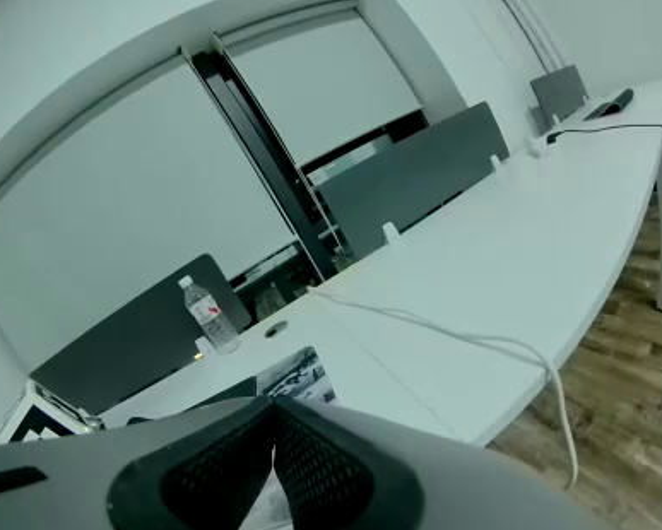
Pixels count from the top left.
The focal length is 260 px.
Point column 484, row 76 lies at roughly 100.3 centimetres from the camera.
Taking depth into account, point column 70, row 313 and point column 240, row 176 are 81.4 centimetres apart.
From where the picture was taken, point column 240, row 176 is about 82.9 centimetres away.
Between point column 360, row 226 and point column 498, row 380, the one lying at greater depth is point column 360, row 226.
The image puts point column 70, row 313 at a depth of 63.6 centimetres.
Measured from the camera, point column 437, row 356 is 31.1 centimetres away.
